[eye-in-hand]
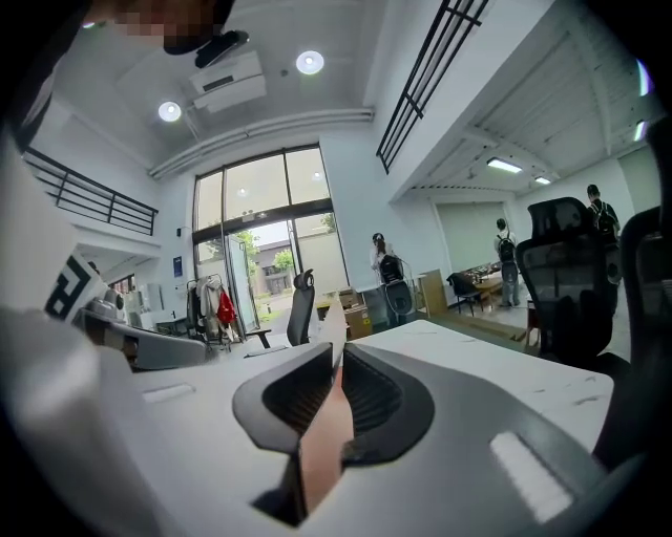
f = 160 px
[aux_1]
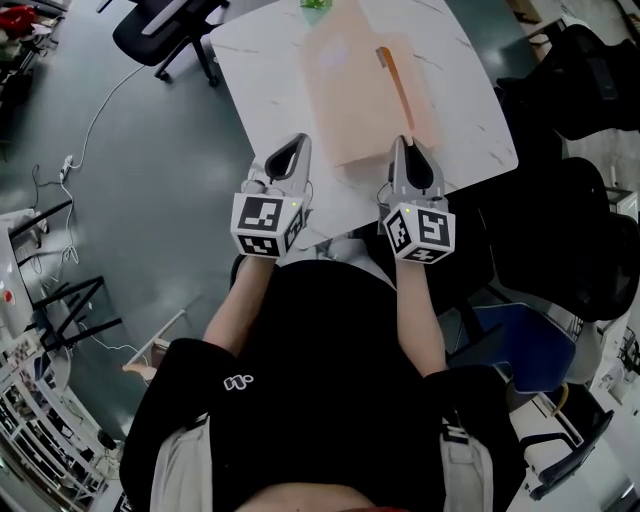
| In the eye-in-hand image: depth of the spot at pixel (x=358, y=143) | 3.1 m |
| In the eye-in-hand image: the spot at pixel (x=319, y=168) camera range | 3.4 m |
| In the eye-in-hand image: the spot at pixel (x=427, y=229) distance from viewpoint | 3.1 m |
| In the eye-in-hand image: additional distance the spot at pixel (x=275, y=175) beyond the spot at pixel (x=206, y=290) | 0.8 m |
